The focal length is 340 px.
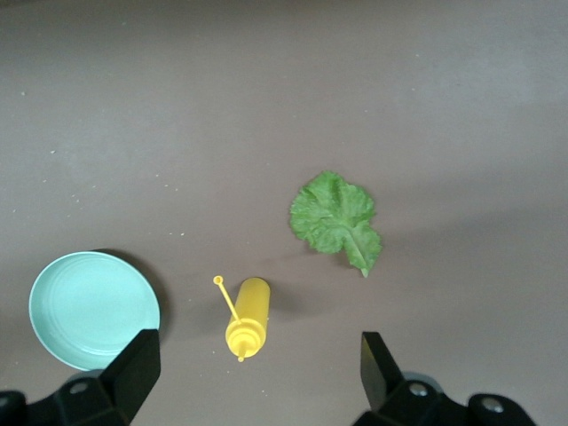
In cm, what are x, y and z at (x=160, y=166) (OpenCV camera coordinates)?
(-18.6, -7.1, 50.6)

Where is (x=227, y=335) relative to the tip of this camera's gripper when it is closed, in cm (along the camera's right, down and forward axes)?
(-5.9, 8.4, 24.1)

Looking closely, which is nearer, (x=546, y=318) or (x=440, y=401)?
(x=440, y=401)

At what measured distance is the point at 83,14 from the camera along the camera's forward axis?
0.470 m

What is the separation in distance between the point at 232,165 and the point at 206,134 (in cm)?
5.8

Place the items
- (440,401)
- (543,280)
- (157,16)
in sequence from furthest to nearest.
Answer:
(543,280), (157,16), (440,401)

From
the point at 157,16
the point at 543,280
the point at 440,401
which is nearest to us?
the point at 440,401

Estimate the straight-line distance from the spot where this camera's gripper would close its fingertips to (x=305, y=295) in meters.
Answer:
0.387

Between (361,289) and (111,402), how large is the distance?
471 millimetres

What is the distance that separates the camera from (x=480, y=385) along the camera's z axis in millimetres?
569

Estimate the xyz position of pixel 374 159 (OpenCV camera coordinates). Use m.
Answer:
(0.130, -0.081, 0.506)

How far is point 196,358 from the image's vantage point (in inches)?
22.10

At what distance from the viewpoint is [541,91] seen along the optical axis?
0.488 m

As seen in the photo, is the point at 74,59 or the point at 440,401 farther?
the point at 74,59

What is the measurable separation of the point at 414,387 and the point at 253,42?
1.579ft

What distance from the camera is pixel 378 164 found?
1.663 feet

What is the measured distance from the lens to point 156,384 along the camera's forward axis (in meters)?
0.570

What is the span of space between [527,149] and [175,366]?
0.645 m

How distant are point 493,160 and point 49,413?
57.1cm

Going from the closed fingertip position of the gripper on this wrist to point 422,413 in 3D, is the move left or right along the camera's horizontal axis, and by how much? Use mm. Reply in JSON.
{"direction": "right", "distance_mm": 48}

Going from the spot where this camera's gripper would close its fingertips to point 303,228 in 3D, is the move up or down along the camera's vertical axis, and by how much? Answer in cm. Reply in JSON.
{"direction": "up", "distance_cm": 3.9}

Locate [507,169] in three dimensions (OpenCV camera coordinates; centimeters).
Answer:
(32.9, -6.6, 50.8)

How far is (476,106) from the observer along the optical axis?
19.35 inches

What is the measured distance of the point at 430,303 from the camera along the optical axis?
1.786 ft

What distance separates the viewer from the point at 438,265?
0.533 meters

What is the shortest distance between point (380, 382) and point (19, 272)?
0.616 metres

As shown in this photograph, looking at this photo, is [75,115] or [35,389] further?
[35,389]
